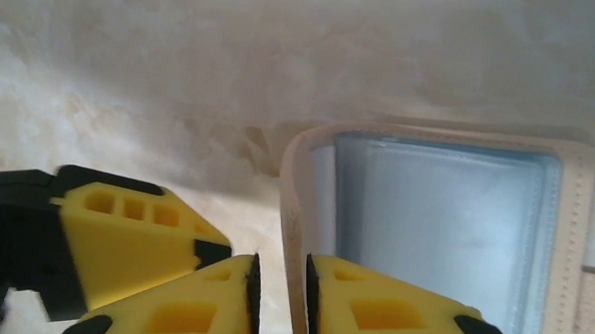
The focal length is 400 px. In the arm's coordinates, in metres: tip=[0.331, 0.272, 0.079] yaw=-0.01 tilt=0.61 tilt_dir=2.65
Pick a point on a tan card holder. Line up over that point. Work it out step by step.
Tan card holder: at (563, 303)
Spot straight below the gripper: (375, 191)
Error right in the picture ≈ 0.062 m
Error up in the picture ≈ -0.028 m
Picture right, in the arm's axes = (cos(yaw), sin(yaw)) = (cos(-0.01), sin(-0.01)) = (1.000, -0.010)
Picture up, in the arm's axes = (-sin(yaw), cos(yaw)) = (0.010, 1.000)
Move = error right × picture right + error up × picture up = 0.062 × (1.000, -0.010) + (-0.028) × (0.010, 1.000) = (0.062, -0.029) m
Goal = tip + move = (0.331, 0.272) + (0.062, -0.029) = (0.393, 0.243) m
Distance to move = √(0.062² + (-0.029)²) = 0.068 m
Lined up already (within 0.02 m)? 0.068 ≥ 0.02, so no
